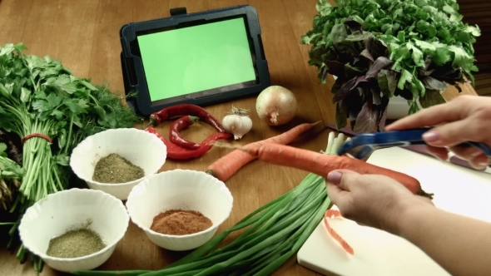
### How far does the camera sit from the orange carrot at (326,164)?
88.5 cm

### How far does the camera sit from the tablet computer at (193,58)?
110.5 cm

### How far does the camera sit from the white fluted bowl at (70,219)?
90.0 cm

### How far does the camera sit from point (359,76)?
99.8 cm

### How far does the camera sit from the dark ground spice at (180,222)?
89.9 cm

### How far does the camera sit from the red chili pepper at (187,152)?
101.9 cm

